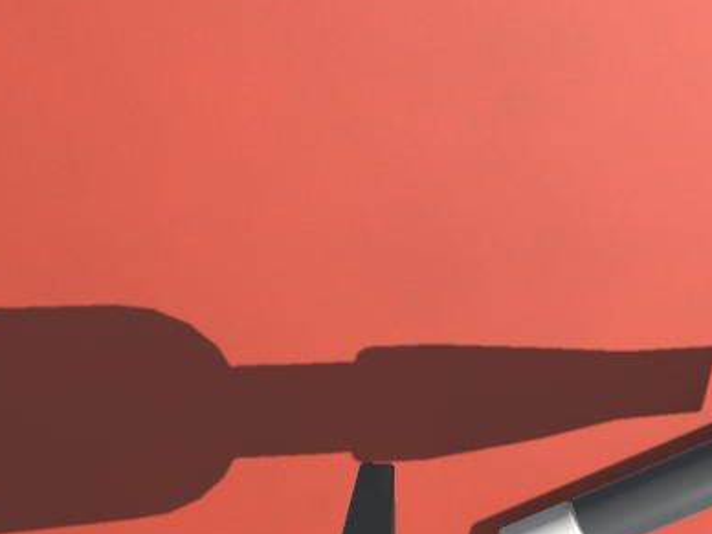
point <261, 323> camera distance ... 13 cm
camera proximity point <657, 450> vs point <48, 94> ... Point <48, 94>
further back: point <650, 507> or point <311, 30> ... Point <650, 507>
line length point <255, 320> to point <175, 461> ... 3 cm
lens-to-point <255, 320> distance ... 13 cm
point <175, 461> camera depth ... 14 cm
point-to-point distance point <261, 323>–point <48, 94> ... 4 cm
